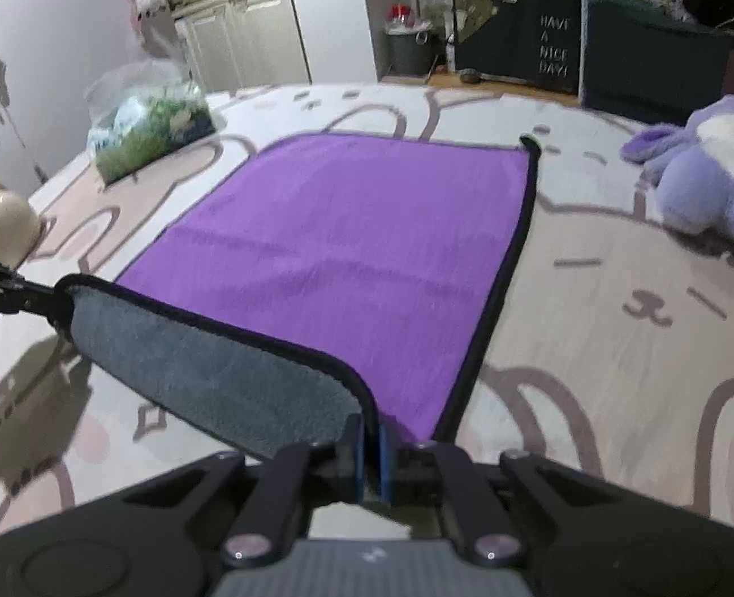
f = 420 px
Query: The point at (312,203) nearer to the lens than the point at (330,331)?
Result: No
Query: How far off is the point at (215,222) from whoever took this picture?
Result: 0.353 m
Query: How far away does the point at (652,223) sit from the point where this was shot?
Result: 0.282 m
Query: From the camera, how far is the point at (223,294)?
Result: 0.286 m
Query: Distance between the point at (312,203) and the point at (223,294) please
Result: 0.111 m
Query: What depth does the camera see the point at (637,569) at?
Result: 0.041 m
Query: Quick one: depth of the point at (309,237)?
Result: 0.314 m
